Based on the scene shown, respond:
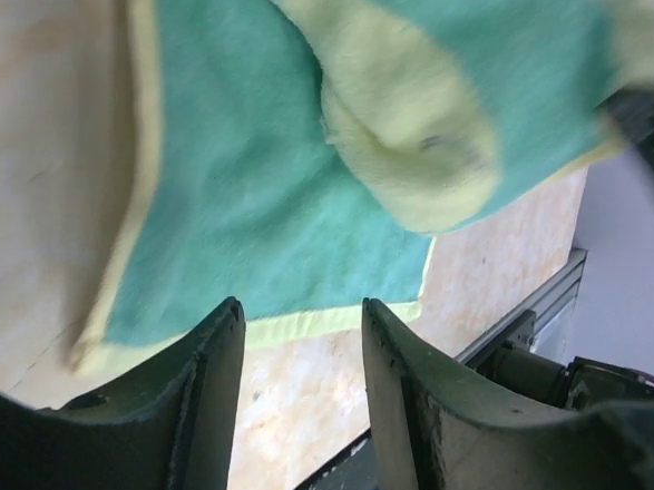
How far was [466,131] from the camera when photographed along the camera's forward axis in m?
0.170

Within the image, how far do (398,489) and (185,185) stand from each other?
12.4 cm

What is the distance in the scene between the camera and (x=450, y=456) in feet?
0.199

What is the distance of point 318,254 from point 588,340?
0.667 m

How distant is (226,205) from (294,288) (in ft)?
0.220

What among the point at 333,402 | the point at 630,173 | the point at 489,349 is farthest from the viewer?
the point at 630,173

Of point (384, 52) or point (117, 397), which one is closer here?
point (117, 397)

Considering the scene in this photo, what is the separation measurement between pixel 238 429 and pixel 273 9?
0.193 meters

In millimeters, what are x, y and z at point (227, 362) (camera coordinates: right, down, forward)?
(-23, 27, 109)

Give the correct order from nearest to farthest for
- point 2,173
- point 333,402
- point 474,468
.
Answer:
point 474,468 < point 2,173 < point 333,402

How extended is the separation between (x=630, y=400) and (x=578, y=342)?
395 mm

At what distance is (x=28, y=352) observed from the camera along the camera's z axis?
0.493 feet

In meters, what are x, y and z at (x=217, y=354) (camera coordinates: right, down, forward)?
(-0.023, 0.023, 0.098)

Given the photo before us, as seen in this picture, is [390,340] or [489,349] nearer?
[390,340]

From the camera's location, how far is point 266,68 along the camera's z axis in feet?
0.623

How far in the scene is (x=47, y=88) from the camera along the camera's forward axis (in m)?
0.136

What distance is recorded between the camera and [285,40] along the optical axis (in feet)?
0.630

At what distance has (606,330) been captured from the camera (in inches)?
29.01

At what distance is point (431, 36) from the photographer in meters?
0.157

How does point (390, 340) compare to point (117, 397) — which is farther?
point (390, 340)

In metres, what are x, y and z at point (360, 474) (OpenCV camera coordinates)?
(0.024, 0.168, 0.350)

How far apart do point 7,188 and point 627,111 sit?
0.611 feet

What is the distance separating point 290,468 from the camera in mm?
284
